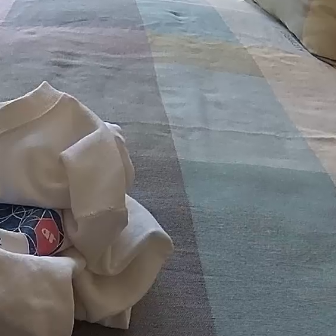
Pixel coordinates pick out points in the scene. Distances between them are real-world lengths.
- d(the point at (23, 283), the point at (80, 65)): 46.5 cm
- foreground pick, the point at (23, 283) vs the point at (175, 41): the point at (23, 283)
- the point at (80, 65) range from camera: 59.8 cm
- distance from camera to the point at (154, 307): 30.5 cm
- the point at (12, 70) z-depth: 55.6 cm
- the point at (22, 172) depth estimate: 25.1 cm
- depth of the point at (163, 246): 26.5 cm
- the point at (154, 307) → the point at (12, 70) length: 39.3 cm
